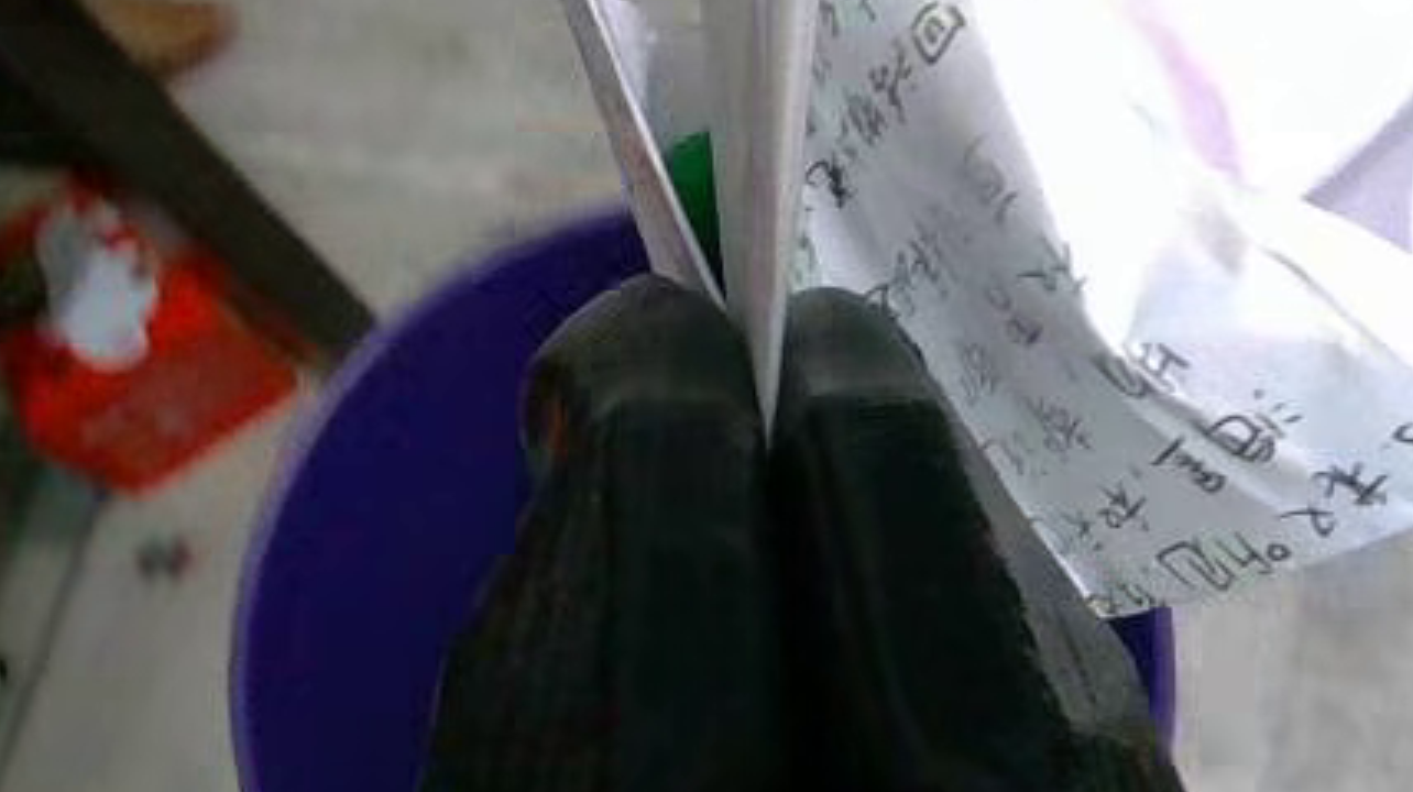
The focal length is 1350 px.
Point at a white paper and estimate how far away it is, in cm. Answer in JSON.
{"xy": [1117, 272], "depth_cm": 10.6}
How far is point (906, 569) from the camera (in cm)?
6.3
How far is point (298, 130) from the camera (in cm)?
83.6
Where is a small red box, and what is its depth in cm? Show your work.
Location: (133, 371)
Edges: (32, 210), (195, 454)
Apparent size = sqrt((195 - 32)**2 + (454 - 210)**2) = 293 px
Physical size ~ 15.9 cm
Distance = focal length * physical size / apparent size = 1350 * 15.9 / 293 = 73.3 cm
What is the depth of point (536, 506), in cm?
6.9
